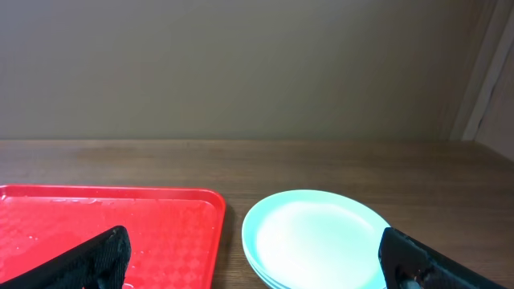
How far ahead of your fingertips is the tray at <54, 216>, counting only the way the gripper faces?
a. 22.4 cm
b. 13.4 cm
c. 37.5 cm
a
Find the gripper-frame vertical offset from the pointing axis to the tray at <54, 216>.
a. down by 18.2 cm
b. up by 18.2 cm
a
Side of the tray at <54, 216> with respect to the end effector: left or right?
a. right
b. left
b
